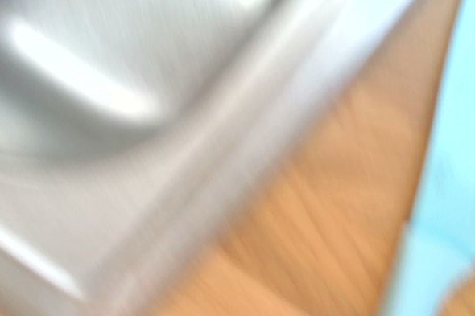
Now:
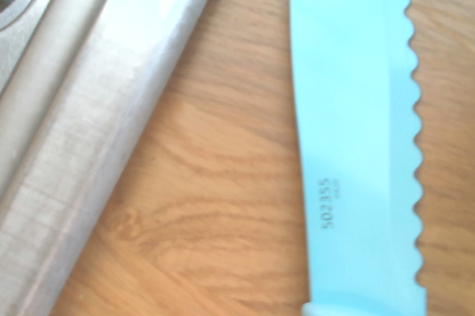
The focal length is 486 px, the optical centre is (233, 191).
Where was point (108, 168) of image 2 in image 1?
[299, 104]
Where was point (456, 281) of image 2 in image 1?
out of view
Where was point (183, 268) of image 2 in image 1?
[325, 181]
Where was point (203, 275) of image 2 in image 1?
[337, 189]
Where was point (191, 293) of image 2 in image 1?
[326, 199]
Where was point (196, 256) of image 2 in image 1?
[335, 176]
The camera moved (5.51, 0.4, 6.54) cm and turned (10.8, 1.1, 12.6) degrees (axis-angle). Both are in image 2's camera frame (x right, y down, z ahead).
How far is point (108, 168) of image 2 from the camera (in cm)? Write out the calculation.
Same point in image 1: (299, 104)
Lens distortion: small
Without the rotation = (299, 104) rotated by (-10.8, -1.1, -12.6) degrees = (278, 185)
Disparity in x = 278 − 108 = 170 px
Pixels from centre = 278 − 233 = 45 px
Depth = (focal length × move right − pixels from centre × move ahead) / disparity = (486 × 5.51 − 45 × 6.54) / 170 = (2677.86 − 294.3) / 170 = 2383.56 / 170 = 14.0 cm
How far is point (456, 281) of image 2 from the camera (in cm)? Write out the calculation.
Same point in image 1: out of view, so can't triangulate
Depth by eye ≈ 15.1 cm
